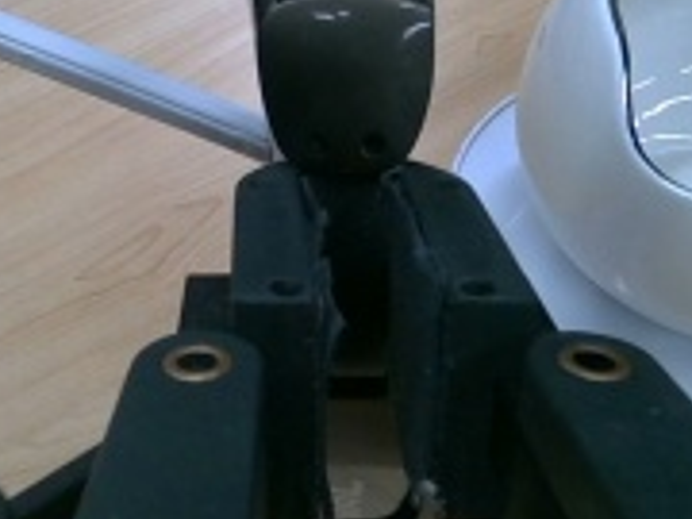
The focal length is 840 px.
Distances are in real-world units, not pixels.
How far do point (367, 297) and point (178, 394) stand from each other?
0.045 m

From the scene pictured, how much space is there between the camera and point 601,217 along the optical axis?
220 mm

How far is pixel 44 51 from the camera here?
0.128 m

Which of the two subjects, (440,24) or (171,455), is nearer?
(171,455)

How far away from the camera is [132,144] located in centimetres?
33.5

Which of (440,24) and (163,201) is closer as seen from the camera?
(163,201)

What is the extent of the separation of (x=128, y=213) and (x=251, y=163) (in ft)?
0.171

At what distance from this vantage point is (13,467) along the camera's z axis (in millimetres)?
251

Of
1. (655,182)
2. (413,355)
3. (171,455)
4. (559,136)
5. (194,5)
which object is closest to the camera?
(171,455)

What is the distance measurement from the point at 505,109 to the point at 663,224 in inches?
5.13

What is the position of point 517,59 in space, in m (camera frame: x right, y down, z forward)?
(0.073, -0.087, 0.365)

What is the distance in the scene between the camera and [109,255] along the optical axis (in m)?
0.300

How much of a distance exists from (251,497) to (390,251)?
5.1 centimetres

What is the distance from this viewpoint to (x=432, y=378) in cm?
8.4

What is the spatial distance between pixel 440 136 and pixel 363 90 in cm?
23.7

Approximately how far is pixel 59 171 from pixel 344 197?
244 millimetres

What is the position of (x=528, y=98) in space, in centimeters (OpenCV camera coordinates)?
(5.1, -4.6, 24.0)

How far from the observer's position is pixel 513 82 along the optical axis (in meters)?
0.356

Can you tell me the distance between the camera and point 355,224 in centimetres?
10.9

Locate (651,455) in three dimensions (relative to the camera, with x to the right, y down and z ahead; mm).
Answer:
(22, 14, 65)

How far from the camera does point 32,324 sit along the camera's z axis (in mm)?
282

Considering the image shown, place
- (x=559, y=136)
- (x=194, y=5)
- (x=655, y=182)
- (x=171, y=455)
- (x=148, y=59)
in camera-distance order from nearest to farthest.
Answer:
1. (x=171, y=455)
2. (x=655, y=182)
3. (x=559, y=136)
4. (x=148, y=59)
5. (x=194, y=5)
